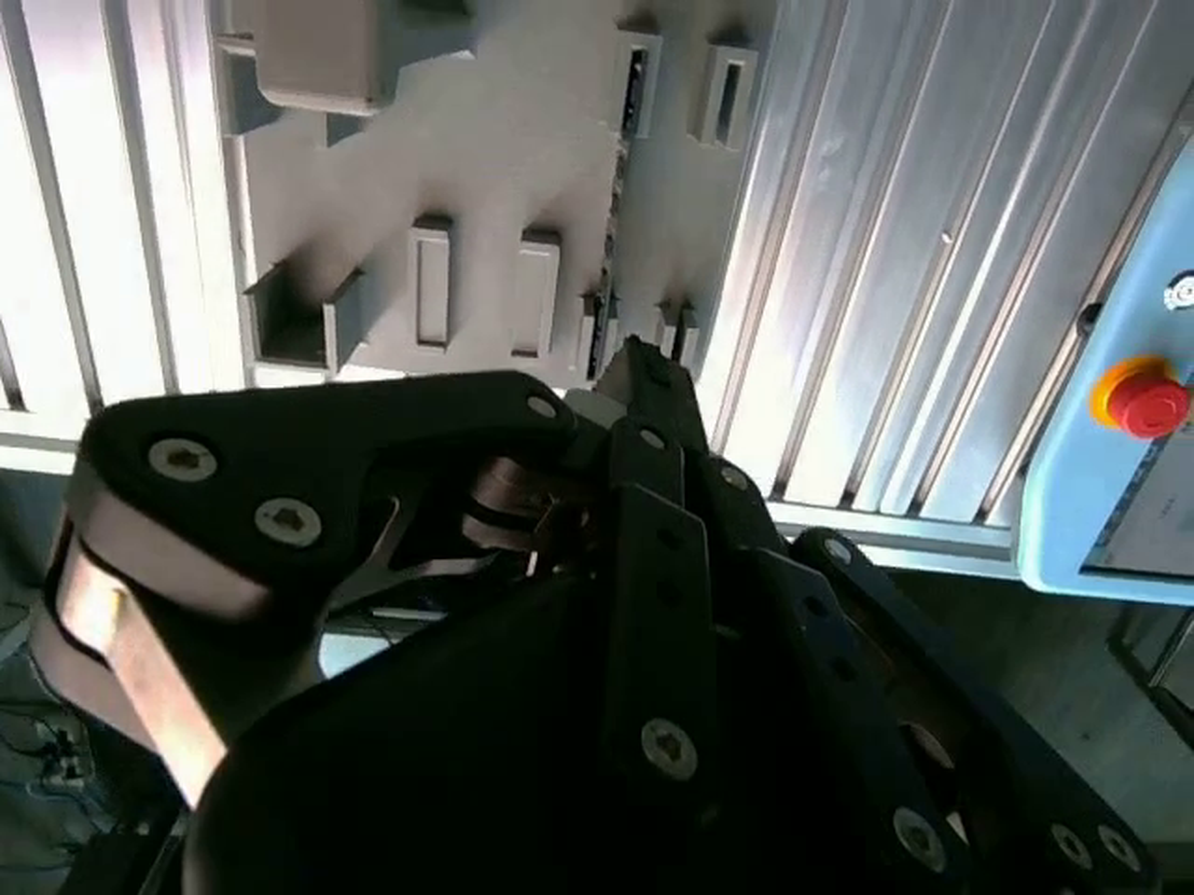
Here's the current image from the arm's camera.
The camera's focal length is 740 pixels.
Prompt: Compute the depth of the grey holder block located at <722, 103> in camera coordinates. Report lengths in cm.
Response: about 28.3 cm

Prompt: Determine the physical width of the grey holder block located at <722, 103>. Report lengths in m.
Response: about 0.018 m

